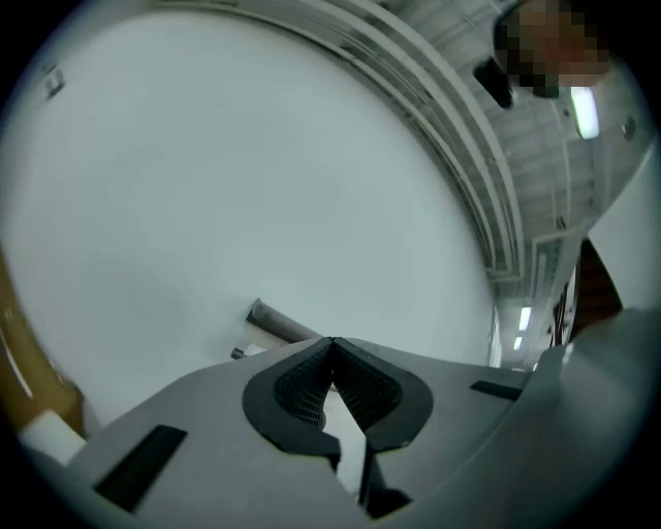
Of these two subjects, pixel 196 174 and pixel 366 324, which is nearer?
pixel 196 174

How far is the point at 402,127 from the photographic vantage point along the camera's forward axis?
0.865m

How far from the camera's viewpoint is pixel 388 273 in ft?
1.668

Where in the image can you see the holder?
(281, 321)

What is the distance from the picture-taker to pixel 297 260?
35.5 centimetres

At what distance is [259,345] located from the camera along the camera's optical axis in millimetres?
280

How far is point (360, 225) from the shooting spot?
0.474 metres

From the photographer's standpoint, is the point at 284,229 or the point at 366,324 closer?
the point at 284,229

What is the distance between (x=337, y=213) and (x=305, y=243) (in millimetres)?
140

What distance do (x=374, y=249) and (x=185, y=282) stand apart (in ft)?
1.625

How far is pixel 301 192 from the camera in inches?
15.13

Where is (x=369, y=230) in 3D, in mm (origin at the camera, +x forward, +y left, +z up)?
(489, -127, 106)

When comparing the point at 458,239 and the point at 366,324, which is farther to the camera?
the point at 458,239

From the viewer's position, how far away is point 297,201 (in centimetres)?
37.6

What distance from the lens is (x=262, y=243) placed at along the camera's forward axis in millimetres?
320

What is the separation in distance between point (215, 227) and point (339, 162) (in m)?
0.427

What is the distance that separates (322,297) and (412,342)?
17.54 inches

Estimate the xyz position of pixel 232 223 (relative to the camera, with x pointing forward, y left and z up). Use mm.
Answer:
(293, 204, 84)
